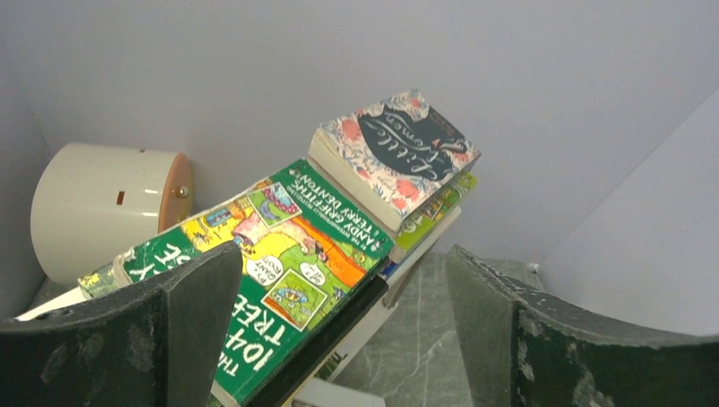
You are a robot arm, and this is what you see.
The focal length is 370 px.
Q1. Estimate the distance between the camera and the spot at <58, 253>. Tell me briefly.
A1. I'd say 52.5 centimeters.

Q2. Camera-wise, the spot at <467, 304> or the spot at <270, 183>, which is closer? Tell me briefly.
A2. The spot at <467, 304>.

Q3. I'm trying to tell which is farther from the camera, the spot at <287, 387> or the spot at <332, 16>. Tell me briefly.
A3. The spot at <332, 16> is the farther one.

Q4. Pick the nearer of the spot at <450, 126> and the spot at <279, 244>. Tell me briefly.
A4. Closer: the spot at <279, 244>

